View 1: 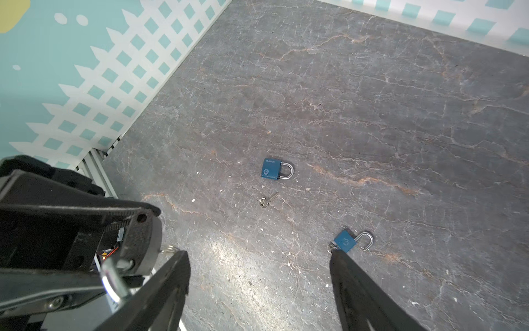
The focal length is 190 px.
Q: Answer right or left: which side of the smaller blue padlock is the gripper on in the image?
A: left
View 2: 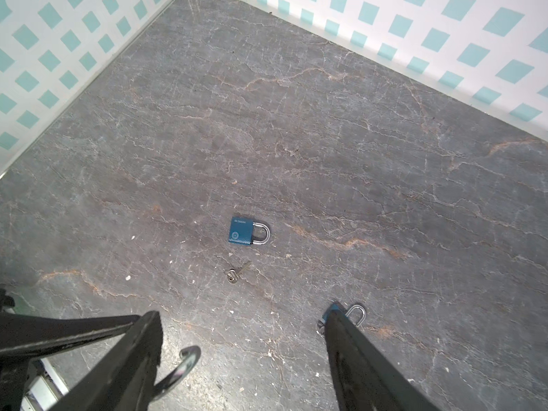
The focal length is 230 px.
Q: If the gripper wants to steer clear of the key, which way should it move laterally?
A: right
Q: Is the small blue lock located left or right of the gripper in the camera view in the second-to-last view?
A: right
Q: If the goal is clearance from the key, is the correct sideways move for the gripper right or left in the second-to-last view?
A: left
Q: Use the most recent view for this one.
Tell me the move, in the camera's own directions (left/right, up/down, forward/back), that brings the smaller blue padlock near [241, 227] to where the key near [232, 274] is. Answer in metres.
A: 0.013 meters to the left, then 0.066 meters down, then 0.007 meters back
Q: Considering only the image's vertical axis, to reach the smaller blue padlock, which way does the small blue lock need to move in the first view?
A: up
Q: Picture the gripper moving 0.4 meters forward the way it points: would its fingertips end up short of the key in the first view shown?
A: nope
